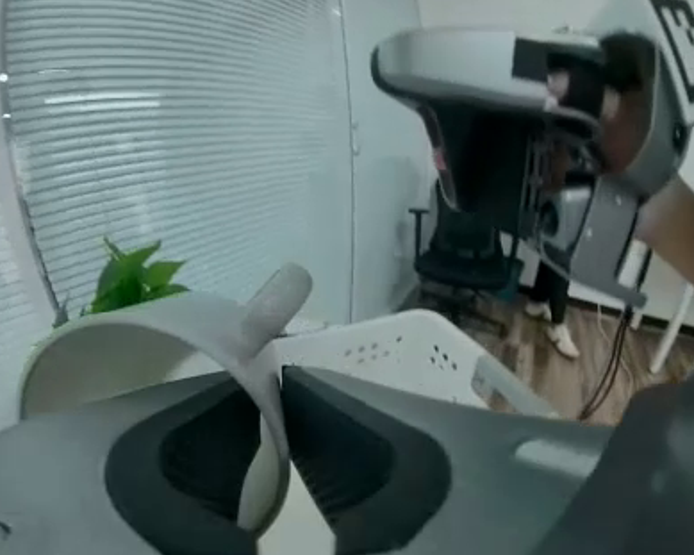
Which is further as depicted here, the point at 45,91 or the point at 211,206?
the point at 211,206

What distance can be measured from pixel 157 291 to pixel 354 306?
113.3 centimetres

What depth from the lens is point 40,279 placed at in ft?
0.985

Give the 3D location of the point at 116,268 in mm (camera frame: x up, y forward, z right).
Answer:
(3, 324, -355)

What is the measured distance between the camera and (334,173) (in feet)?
3.270

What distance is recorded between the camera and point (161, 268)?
34.6 cm

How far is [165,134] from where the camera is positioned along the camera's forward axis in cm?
44.3

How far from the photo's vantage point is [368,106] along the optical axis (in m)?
1.090

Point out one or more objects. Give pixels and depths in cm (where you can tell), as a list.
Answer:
- handle [282, 298]
- plant [134, 273]: 32.5 cm

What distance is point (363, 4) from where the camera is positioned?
2.914 feet

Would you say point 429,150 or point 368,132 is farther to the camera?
point 429,150

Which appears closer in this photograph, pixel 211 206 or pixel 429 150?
pixel 211 206

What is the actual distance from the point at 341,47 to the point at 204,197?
33.10 inches

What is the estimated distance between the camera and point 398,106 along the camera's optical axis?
4.433 ft

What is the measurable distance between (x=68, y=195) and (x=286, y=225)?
2.038ft

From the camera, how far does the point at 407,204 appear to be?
1753 millimetres

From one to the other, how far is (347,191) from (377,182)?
0.932 ft

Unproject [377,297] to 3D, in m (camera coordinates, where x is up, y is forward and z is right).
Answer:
(-0.119, 1.666, 0.183)
